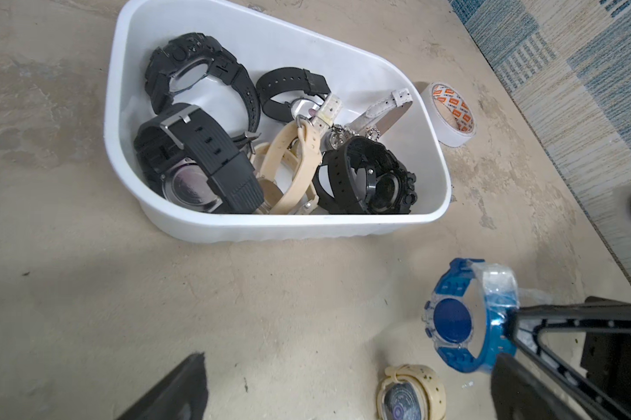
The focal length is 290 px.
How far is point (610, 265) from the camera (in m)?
0.510
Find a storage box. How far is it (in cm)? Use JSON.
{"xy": [168, 12], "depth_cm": 19.1}
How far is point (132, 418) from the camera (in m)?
0.068
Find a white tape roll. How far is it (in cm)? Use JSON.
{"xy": [453, 133], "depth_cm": 38.8}
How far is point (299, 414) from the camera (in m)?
0.184
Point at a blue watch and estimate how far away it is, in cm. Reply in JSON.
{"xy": [448, 319], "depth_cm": 18.5}
